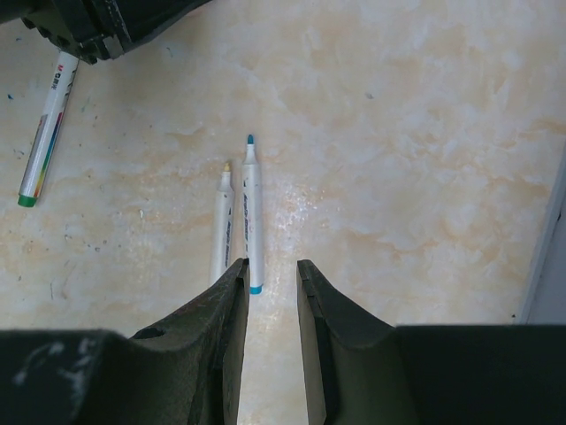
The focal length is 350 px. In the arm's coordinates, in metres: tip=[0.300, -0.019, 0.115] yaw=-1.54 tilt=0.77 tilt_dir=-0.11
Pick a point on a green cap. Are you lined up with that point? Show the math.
Green cap: pixel (26, 201)
Going straight down, the gripper lands at: (257, 229)
Offset right in the image: about -0.147 m
Offset up in the image: about 0.019 m
Image right, in the arm's axes = (cos(yaw), sin(yaw)) = (cos(-1.54), sin(-1.54)) = (0.031, -1.000)
Image up, in the arm's axes = (-sin(yaw), cos(yaw)) = (1.000, 0.031)
Move = offset right * image right + offset up * image up = -0.147 * (0.031, -1.000) + 0.019 * (1.000, 0.031) = (0.014, 0.148) m
Goal = tip + move = (0.300, -0.019) + (0.014, 0.148) = (0.314, 0.129) m
Distance to move = sqrt(0.014^2 + 0.148^2) = 0.149 m
Lined up (within 0.02 m)? 0.149 >= 0.02, so no
